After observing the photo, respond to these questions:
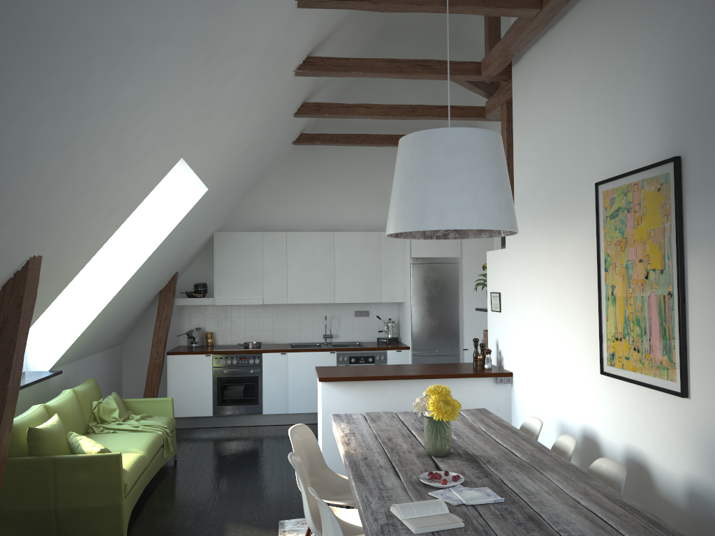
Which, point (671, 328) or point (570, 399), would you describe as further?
point (570, 399)

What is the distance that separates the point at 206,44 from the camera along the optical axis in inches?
126

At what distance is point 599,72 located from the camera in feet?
12.6

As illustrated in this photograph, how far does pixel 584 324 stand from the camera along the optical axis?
13.3 feet

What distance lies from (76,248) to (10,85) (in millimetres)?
1887

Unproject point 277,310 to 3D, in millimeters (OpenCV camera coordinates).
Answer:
(-1059, 569, 8201)

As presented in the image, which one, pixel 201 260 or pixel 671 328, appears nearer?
pixel 671 328

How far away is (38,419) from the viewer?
4396 mm

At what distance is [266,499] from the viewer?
4900 mm

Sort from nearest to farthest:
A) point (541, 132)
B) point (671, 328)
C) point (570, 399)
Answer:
point (671, 328) → point (570, 399) → point (541, 132)

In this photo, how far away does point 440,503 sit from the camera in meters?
2.46

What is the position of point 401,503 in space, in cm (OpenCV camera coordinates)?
(18, 98, 257)

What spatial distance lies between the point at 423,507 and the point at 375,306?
19.5ft

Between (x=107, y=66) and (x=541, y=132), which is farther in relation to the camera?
(x=541, y=132)

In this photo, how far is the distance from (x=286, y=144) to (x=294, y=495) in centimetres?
429

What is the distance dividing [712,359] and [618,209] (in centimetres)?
107

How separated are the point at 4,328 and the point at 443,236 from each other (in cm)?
243

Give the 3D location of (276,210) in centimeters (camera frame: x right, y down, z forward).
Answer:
(-107, -77, 824)

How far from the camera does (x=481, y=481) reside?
9.32ft

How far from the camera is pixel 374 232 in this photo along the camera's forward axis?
7906 mm

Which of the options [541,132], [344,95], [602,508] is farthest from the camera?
[344,95]

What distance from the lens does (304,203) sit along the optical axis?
8.28 m

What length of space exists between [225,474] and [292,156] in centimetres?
433
